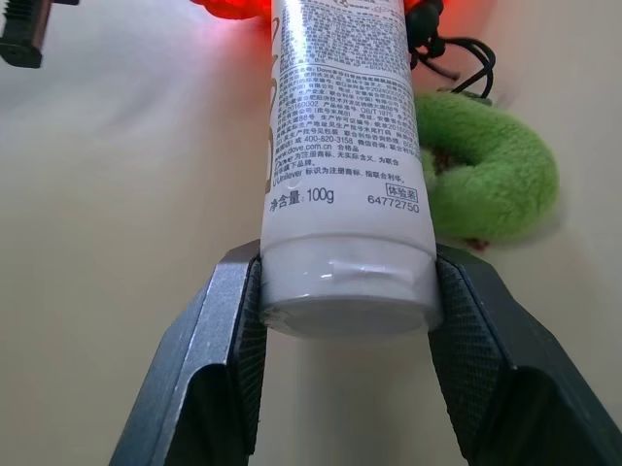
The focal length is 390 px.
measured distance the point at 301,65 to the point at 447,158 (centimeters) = 7.1
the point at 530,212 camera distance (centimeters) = 12.3
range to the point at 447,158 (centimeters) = 14.3
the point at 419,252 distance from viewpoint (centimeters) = 7.8
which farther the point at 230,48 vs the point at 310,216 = point at 230,48
